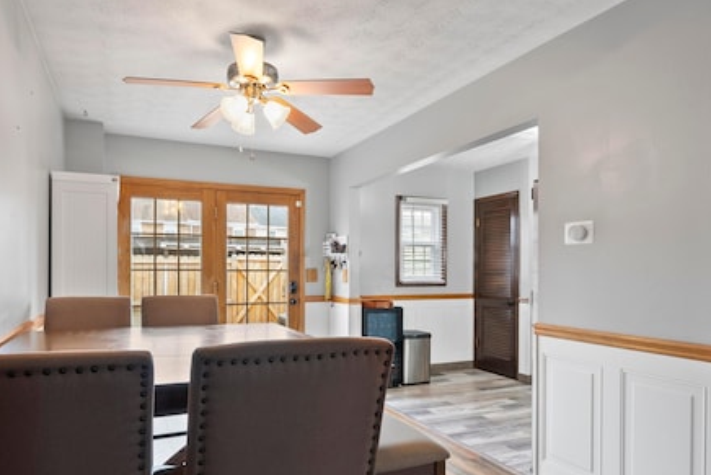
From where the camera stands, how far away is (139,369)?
2.62 feet

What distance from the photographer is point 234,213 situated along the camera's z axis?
482 centimetres

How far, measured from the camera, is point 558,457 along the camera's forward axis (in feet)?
8.29

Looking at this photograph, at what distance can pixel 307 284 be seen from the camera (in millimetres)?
5161

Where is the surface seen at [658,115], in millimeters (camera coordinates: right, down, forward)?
(1273, -508, 2261)

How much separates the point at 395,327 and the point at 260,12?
10.9ft

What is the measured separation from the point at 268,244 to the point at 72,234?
2033 millimetres

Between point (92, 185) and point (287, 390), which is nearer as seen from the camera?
point (287, 390)

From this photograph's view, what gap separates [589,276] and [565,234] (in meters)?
0.26

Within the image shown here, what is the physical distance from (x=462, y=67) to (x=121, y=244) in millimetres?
3250

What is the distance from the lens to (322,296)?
5244mm

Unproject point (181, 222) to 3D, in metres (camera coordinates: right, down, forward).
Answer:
(-1.73, -0.14, 4.53)

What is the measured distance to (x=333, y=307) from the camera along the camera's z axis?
5.27 meters

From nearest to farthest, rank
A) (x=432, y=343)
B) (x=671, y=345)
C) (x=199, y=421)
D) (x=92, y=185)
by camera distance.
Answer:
(x=199, y=421) < (x=671, y=345) < (x=92, y=185) < (x=432, y=343)

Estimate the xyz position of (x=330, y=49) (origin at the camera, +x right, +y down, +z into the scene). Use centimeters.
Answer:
(-16, -108, 286)

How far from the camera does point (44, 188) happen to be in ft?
10.1

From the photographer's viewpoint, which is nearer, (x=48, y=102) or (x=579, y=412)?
(x=579, y=412)

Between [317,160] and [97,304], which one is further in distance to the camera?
[317,160]

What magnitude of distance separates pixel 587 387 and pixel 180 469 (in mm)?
2010

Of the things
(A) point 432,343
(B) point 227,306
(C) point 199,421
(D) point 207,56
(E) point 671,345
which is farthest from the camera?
(A) point 432,343

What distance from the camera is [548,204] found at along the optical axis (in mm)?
2729

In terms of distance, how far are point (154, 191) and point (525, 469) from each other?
12.6ft

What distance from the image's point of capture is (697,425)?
2012 millimetres
